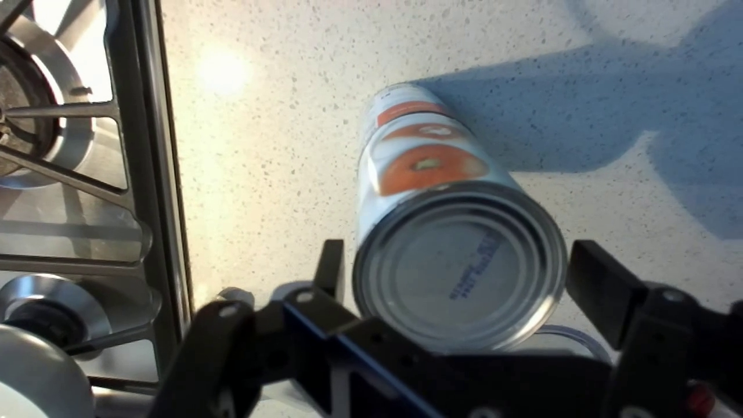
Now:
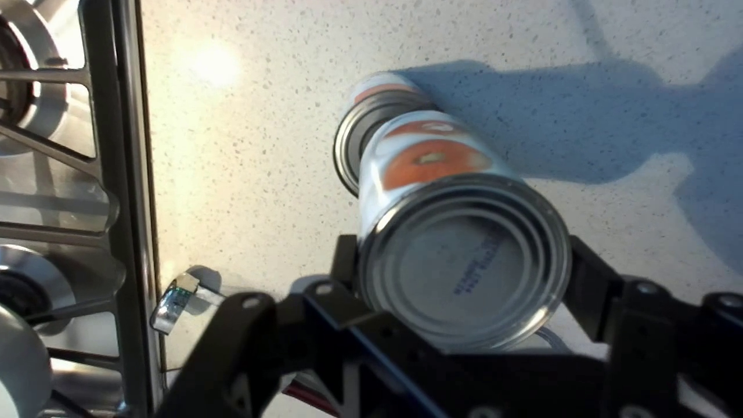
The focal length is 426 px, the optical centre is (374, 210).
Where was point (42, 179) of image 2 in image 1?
[72, 208]
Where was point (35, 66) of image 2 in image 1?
[61, 100]
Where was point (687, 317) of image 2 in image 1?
on the gripper
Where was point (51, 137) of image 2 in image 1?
[78, 167]
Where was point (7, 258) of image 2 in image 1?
[41, 287]
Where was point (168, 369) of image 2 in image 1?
hidden
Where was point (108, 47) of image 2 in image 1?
[135, 77]
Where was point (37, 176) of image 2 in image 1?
[66, 206]
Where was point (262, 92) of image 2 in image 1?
[289, 112]
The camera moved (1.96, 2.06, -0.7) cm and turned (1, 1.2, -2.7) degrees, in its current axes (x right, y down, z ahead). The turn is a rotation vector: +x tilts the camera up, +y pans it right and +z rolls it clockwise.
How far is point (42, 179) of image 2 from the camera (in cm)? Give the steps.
Match in image 1: (72, 208)
Lens distortion: small
Corrected for the turn = (72, 208) rotated by (-1, -1.2, 2.7) degrees = (59, 201)
Shift in y = 201 − 179 = 22 px
Pixels from centre = 201 − 210 = -9 px
Depth = (focal length × move down − pixels from centre × move ahead) ÷ shift = (426 × 2.06 − (-9) × (-0.7)) ÷ 22 = (877.56 − 6.3) ÷ 22 = 871.26 ÷ 22 = 39.6 cm
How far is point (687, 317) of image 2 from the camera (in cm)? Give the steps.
Match in image 1: it moves with the camera, so can't triangulate
Estimated depth ≈ 11.4 cm
